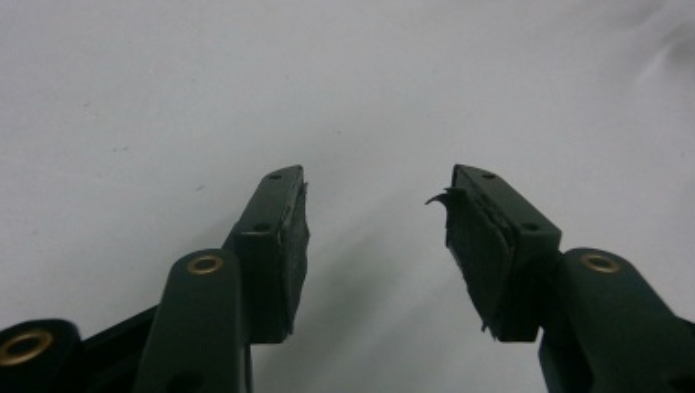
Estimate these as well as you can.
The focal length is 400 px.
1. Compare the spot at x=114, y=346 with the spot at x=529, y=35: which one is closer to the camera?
It's the spot at x=114, y=346.
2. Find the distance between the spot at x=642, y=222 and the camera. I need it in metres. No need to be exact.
Approximately 0.15 m.
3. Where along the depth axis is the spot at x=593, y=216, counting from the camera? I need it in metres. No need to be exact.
Roughly 0.15 m from the viewpoint.
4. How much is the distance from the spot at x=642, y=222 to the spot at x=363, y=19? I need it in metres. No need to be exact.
The distance is about 0.15 m.
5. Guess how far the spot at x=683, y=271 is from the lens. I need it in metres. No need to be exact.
Around 0.14 m.
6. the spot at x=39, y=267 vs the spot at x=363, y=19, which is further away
The more distant is the spot at x=363, y=19.
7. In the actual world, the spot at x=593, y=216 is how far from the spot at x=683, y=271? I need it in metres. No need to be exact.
That's roughly 0.04 m.
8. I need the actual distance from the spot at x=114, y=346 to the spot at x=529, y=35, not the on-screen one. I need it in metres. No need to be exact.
Estimated: 0.21 m.
